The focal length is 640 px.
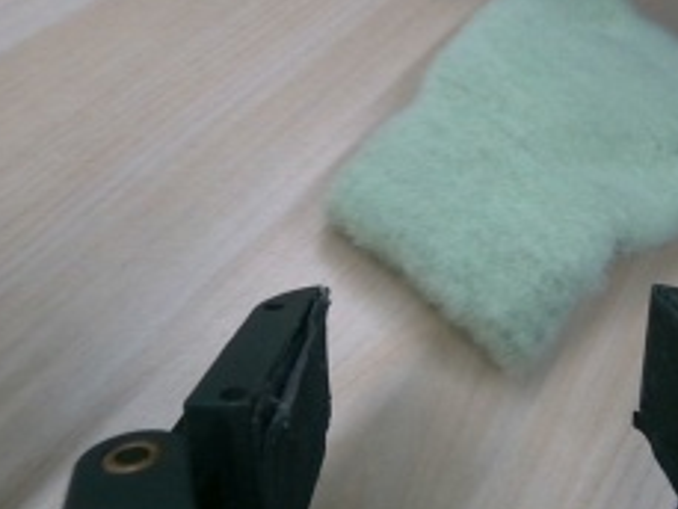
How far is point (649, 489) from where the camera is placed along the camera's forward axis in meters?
0.126

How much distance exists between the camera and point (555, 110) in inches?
5.80

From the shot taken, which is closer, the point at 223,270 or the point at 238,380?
the point at 238,380

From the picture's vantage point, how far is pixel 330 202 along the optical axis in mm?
145

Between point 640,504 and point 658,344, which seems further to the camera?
point 640,504

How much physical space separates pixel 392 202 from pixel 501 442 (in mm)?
56

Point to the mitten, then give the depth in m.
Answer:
[543,179], 0.140 m

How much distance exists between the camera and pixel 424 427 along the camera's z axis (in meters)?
0.131

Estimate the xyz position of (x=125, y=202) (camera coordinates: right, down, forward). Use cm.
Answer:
(-4.7, -1.1, 15.4)

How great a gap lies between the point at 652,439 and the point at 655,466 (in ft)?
0.150

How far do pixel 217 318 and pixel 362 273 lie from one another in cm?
3.3

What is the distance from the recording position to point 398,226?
13.8cm

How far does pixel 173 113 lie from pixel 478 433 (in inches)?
4.19

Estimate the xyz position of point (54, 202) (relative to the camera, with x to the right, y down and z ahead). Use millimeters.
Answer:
(-61, -11, 152)

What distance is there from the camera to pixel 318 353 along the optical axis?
94 millimetres

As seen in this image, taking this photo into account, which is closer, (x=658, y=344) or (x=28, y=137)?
(x=658, y=344)

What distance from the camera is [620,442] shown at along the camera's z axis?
0.131 meters

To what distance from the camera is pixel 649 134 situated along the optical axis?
148mm
